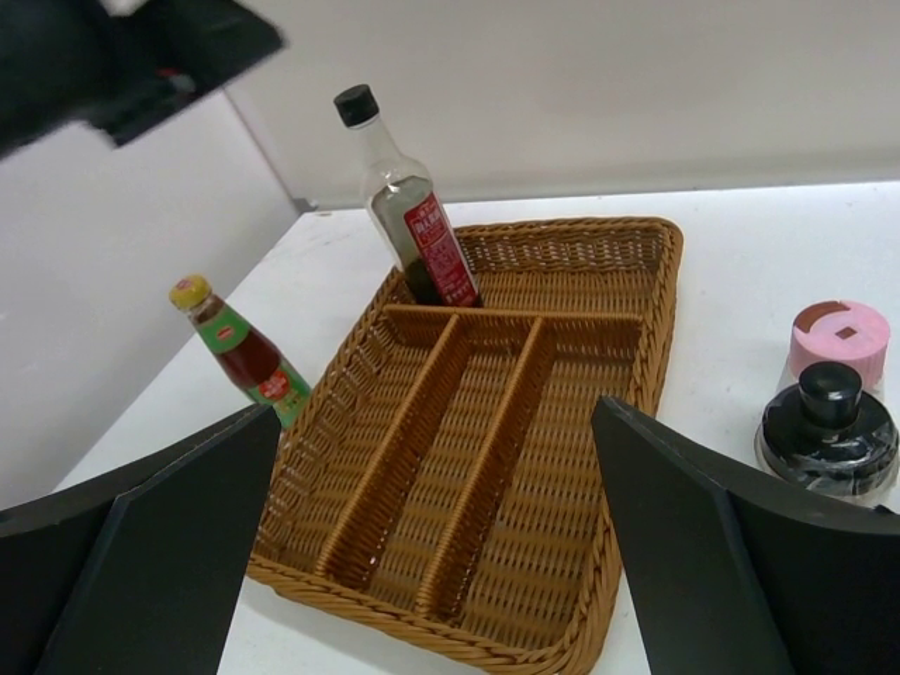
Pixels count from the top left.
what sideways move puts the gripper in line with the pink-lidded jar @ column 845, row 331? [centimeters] right 22.4 centimeters
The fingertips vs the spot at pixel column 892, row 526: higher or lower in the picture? higher
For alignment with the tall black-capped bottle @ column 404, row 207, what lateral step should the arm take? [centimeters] left 3.4 centimeters
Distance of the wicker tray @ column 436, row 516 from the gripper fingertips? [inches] about 12.0 inches
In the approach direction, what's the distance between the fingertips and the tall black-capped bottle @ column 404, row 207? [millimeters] about 310 millimeters
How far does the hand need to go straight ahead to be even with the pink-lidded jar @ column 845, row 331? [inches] about 4.6 inches
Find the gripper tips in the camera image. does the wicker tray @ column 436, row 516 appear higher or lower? lower
